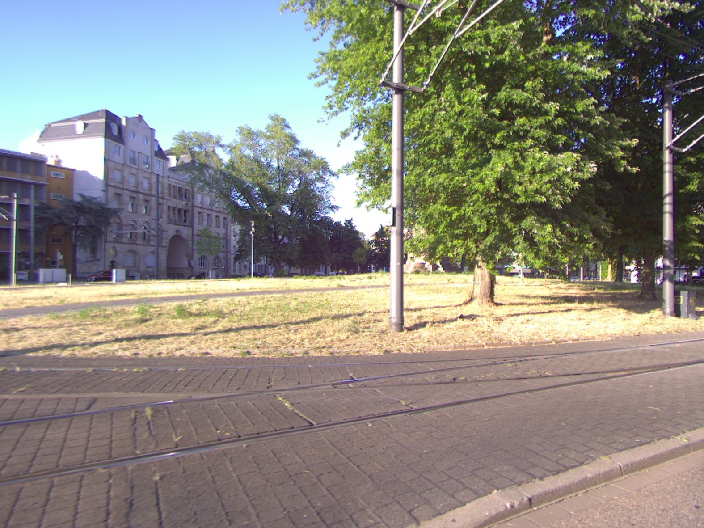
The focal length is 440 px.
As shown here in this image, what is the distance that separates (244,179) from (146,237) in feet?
92.6

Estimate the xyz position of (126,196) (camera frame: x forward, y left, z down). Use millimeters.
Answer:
(69365, 35034, -10100)

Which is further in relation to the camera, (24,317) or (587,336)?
(24,317)

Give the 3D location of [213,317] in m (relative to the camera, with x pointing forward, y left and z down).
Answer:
(11.02, 3.45, 1.29)

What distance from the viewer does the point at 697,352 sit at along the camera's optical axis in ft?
26.2

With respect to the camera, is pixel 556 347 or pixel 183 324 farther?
pixel 183 324

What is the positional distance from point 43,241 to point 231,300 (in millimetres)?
62707

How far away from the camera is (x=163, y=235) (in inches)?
3042

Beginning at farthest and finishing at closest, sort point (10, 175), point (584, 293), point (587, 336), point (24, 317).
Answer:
point (10, 175), point (584, 293), point (24, 317), point (587, 336)

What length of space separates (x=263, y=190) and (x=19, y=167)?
1335 inches

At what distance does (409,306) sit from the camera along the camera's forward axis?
1246 centimetres

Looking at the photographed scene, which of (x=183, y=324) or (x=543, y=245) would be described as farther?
(x=543, y=245)

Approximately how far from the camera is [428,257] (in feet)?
49.2

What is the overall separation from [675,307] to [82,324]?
1684cm

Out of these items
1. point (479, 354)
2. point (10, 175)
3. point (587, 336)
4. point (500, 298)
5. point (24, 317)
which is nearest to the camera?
point (479, 354)

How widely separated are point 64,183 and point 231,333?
7032cm

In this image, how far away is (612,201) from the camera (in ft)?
54.2

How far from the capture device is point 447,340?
849 cm

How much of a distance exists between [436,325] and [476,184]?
323 centimetres

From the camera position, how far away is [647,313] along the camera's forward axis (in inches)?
516

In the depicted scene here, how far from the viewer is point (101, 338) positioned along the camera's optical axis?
8339 millimetres

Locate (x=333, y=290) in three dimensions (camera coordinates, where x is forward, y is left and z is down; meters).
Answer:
(18.68, 0.79, 1.10)

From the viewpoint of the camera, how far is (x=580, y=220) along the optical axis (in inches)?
477
